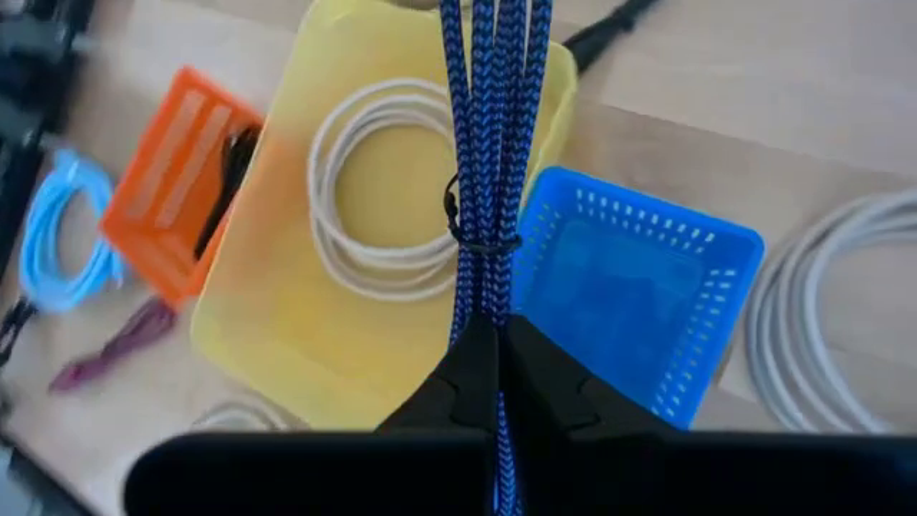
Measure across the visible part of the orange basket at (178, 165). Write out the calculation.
Physical size ≈ 15.8 cm
Opposite edges: (141, 274), (229, 93)
Apparent size = sqrt((229 - 141)^2 + (274 - 93)^2) = 201 px
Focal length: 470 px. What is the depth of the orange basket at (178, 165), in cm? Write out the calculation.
Distance = focal length * physical size / apparent size = 470 * 15.8 / 201 = 36.9 cm
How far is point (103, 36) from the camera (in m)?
0.477
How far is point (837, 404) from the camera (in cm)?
24.6
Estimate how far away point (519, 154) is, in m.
0.095
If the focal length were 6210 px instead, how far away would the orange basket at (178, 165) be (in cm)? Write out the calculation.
Distance = focal length * physical size / apparent size = 6210 * 15.8 / 201 = 488.1 cm
